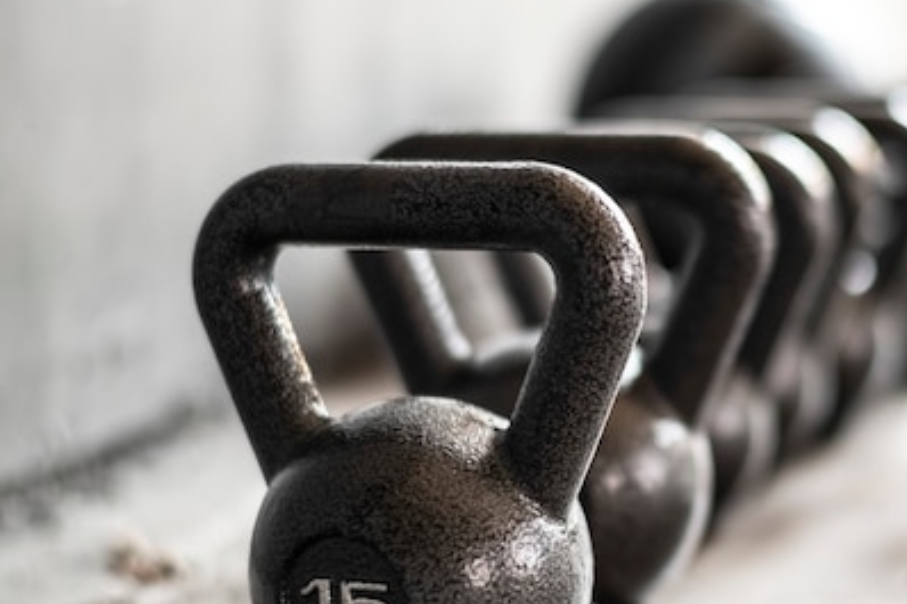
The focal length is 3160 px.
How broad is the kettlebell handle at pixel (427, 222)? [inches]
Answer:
Approximately 6.3 in.
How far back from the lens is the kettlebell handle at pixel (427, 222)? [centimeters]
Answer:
Approximately 111.3 cm.
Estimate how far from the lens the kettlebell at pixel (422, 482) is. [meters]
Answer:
Roughly 1.117 m from the viewpoint.
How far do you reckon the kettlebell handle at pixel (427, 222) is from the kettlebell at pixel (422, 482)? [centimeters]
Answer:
It comes to 9.2 cm.
